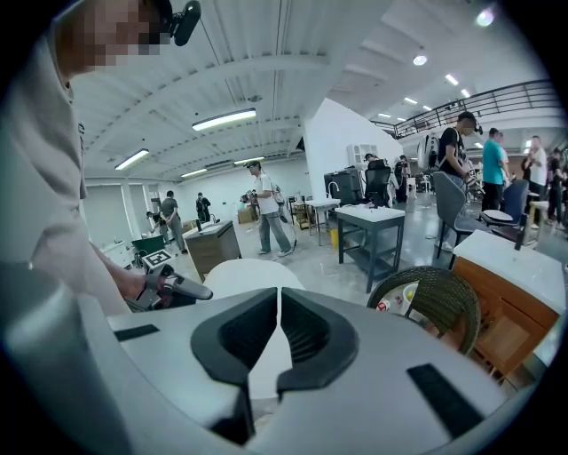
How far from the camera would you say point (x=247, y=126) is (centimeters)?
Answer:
Its depth is about 300.7 centimeters.
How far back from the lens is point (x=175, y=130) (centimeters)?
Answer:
I'd estimate 210.1 centimeters.
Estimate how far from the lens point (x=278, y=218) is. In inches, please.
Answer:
Somewhere near 90.8 inches.
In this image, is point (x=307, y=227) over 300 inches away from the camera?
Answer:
No
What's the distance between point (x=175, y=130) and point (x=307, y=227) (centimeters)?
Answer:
Estimated: 402.9 centimeters.
